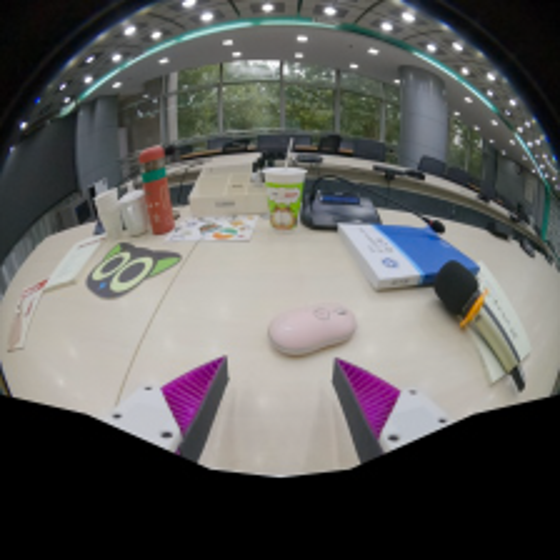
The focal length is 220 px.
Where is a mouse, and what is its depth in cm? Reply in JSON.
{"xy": [308, 328], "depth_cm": 22.8}
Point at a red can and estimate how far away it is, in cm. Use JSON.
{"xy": [153, 161], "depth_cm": 37.6}
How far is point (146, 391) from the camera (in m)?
0.088
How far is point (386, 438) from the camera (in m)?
0.061
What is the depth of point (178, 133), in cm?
378.3
